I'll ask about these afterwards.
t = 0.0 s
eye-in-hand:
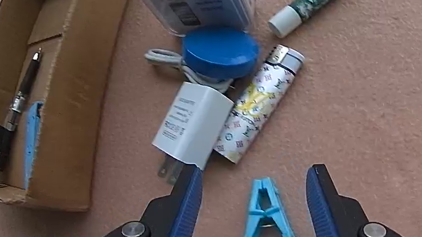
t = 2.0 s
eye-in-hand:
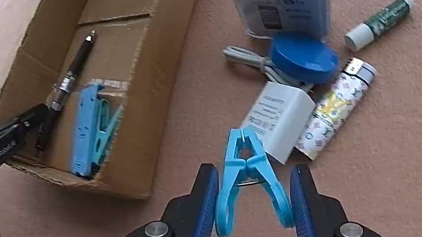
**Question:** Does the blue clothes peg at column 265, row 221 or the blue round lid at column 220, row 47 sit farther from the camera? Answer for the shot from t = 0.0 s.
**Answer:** blue round lid

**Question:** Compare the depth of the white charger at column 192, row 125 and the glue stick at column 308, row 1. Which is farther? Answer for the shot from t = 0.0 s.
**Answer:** glue stick

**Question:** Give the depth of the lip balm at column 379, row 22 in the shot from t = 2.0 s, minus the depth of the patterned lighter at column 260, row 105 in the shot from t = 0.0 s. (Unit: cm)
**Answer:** 3.1

